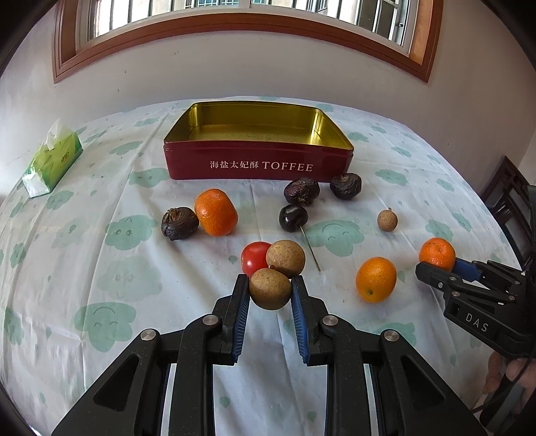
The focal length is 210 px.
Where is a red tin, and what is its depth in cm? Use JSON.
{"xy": [258, 161], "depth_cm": 22.9}
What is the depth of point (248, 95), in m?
0.583
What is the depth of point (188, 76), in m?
0.498
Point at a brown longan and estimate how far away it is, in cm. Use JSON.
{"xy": [269, 288], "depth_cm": 10.7}
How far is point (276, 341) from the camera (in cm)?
13.1
